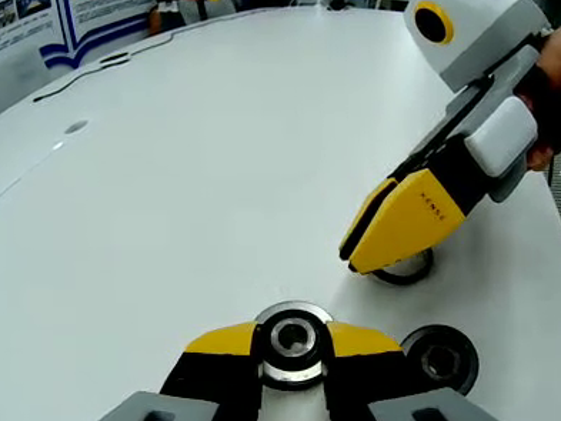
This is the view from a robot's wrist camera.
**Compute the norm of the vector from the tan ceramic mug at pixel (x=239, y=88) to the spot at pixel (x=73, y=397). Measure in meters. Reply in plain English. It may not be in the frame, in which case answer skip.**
skip

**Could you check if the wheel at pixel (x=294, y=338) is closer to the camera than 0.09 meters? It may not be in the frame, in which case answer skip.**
nope

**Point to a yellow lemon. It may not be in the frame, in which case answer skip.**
skip

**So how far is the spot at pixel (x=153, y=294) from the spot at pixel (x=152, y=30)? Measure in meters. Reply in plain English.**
approx 2.668 meters

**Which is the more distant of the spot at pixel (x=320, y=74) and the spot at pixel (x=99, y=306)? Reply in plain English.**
The spot at pixel (x=320, y=74), by depth.

